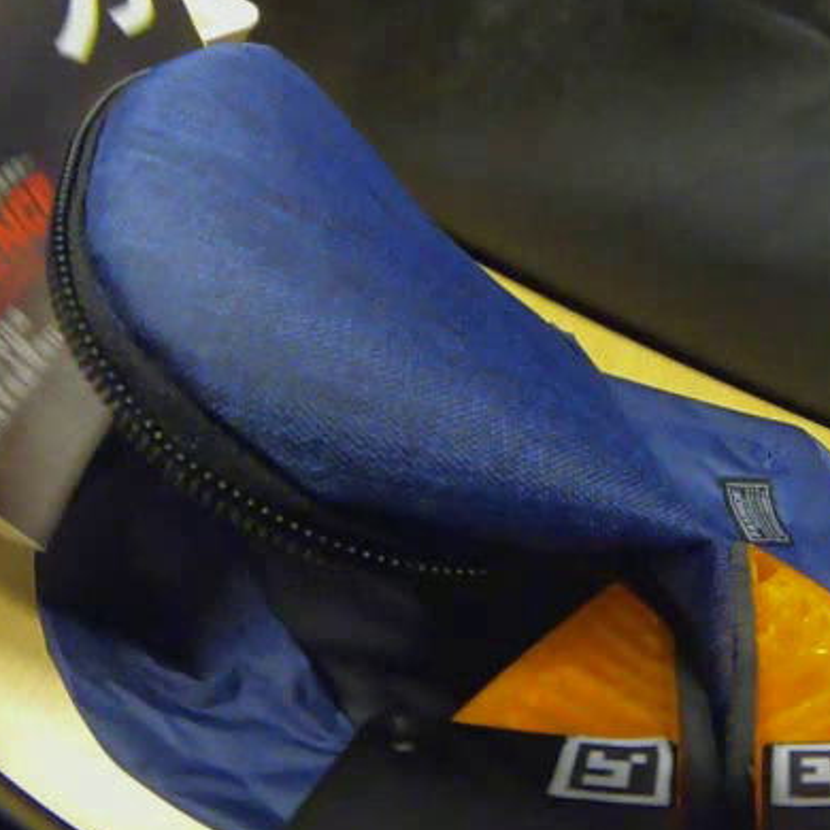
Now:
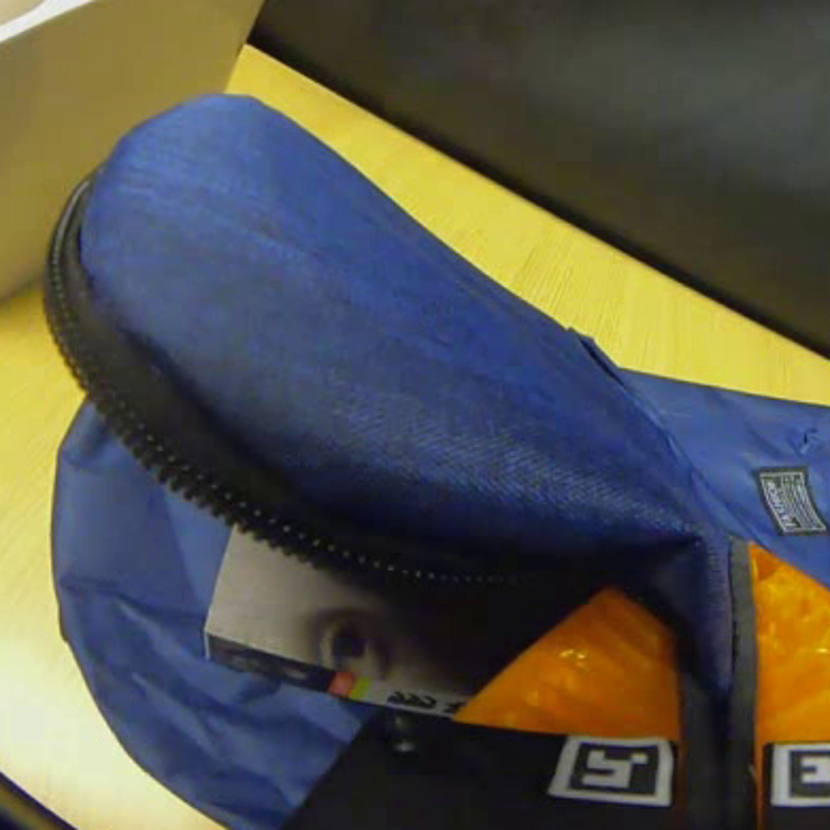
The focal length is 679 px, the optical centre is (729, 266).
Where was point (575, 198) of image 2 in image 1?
[561, 279]
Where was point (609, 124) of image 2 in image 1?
[587, 203]
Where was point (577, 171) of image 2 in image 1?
[560, 251]
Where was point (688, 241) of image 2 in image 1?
[678, 317]
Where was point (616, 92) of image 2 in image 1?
[590, 170]
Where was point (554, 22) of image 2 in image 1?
[523, 102]
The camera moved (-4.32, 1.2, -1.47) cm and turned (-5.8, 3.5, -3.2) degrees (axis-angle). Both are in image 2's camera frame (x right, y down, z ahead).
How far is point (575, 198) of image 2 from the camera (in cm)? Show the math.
Same point in image 1: (561, 279)
Lens distortion: too large to triangulate
Estimated depth ~ 55.2 cm
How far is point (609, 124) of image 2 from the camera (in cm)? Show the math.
Same point in image 1: (587, 203)
Lens distortion: too large to triangulate
Estimated depth ~ 51.6 cm
